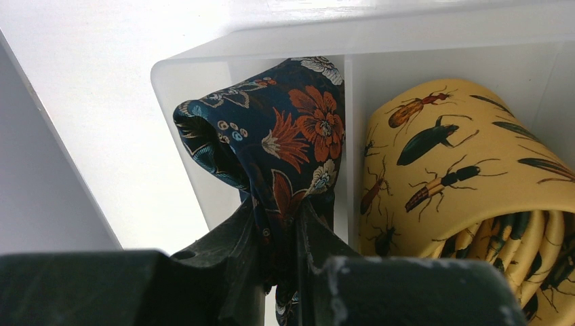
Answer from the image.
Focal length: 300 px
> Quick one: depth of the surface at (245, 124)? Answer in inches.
Approx. 3.6 in.
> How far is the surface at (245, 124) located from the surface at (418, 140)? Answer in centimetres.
Approx. 6.2 cm.
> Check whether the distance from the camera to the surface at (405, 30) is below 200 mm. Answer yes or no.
Yes.
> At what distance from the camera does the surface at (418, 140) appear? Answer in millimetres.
Approx. 107 mm.
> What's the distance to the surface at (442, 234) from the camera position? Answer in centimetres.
Approx. 8.0 cm.
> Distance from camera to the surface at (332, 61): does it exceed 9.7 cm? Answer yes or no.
Yes.
